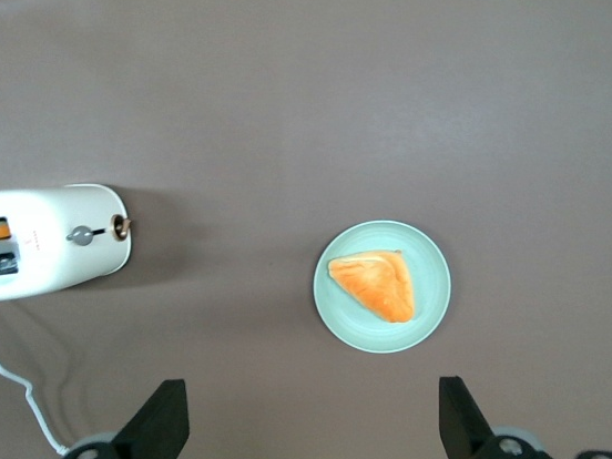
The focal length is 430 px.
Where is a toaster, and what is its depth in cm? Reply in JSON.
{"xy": [58, 261], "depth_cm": 49.8}
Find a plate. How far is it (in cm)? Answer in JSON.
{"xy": [428, 252], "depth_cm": 63.4}
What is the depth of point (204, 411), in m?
0.681
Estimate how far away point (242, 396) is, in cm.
67.6
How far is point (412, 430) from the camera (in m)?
0.677
